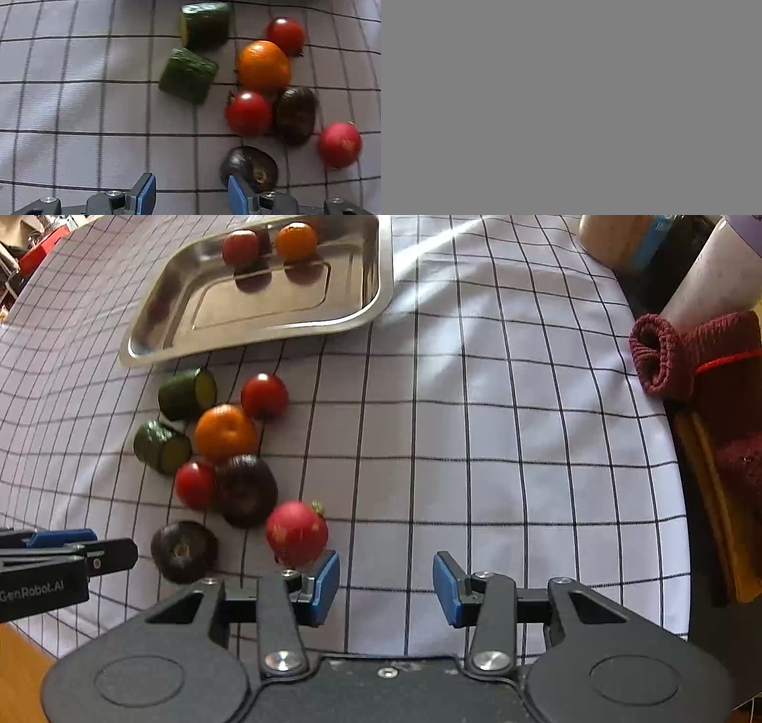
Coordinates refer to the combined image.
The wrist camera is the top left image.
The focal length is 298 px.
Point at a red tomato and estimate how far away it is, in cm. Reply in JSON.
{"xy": [285, 35], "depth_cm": 22.4}
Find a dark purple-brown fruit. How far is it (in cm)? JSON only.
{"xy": [295, 113], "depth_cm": 20.8}
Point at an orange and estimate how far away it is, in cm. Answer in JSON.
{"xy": [263, 65], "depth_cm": 20.9}
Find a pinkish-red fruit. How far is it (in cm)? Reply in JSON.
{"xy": [339, 144], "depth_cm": 20.0}
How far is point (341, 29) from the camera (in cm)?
26.8
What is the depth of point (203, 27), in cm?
21.2
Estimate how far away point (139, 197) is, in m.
0.115
